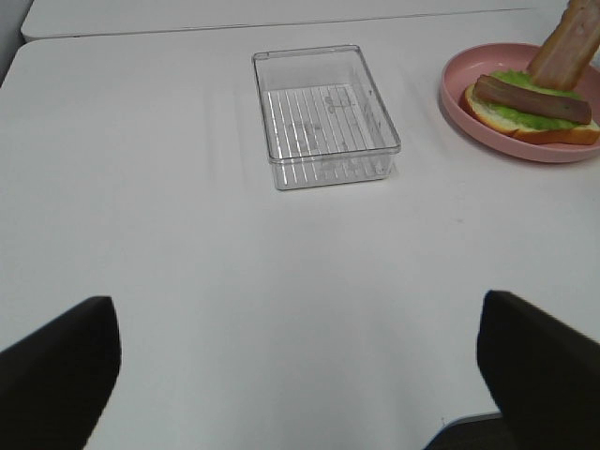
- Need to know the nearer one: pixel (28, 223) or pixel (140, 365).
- pixel (140, 365)
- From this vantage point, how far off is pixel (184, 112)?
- 56.3 cm
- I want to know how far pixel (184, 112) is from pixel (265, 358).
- 32.6 cm
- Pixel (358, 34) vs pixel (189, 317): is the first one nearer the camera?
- no
